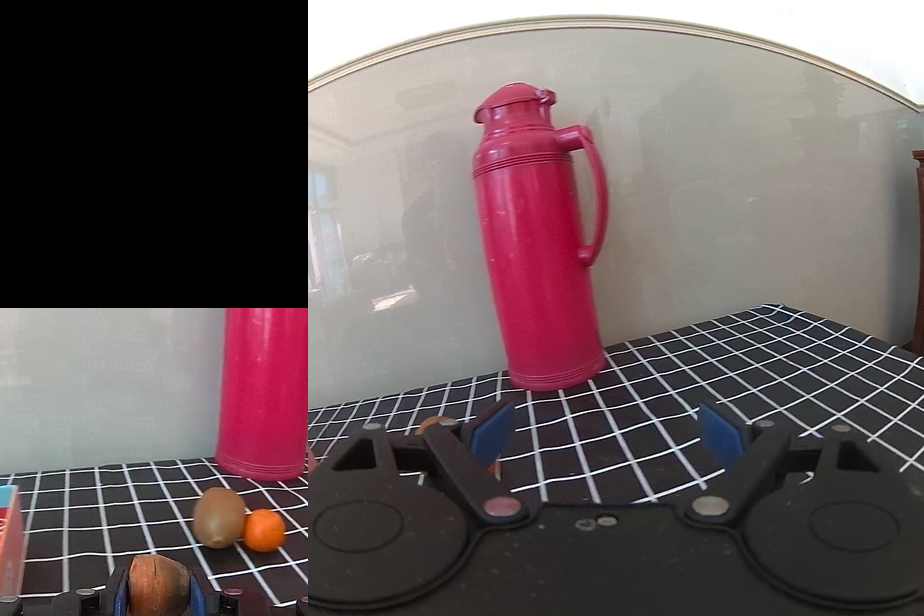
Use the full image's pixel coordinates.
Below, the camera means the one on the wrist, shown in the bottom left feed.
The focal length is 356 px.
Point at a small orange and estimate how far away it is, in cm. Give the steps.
Location: (263, 529)
Edges: (261, 552), (265, 508)
Size in pixels = sqrt((265 - 261)**2 + (552 - 508)**2) = 44 px
True size ~ 3.9 cm
Distance from the camera = focal length * true size / size in pixels = 356 * 3.9 / 44 = 31.6 cm
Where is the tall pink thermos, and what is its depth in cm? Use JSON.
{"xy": [272, 353], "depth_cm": 39.8}
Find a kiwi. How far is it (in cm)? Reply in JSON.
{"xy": [218, 517], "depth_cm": 30.0}
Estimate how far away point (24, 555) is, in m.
0.30
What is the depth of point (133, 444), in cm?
52.3
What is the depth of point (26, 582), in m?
0.27
